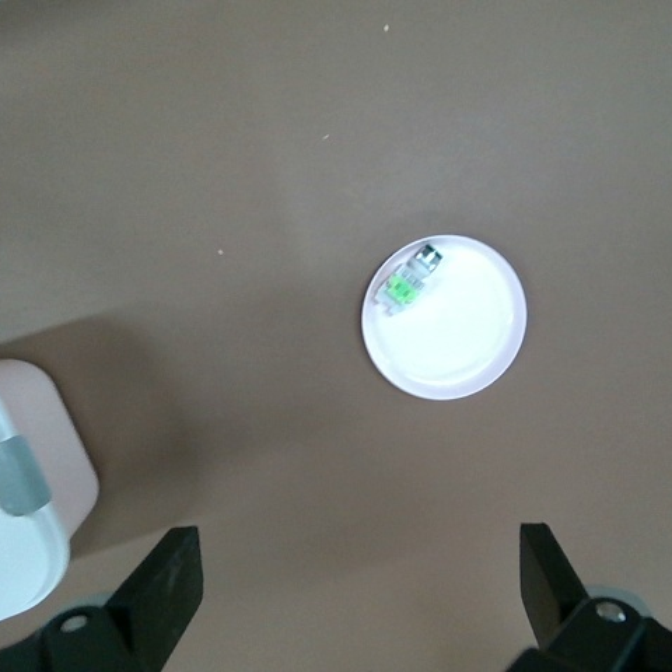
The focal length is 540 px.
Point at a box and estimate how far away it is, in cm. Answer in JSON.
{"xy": [3, 490], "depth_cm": 45.0}
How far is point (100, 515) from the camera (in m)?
0.623
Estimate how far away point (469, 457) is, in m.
0.654
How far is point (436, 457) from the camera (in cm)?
65.0
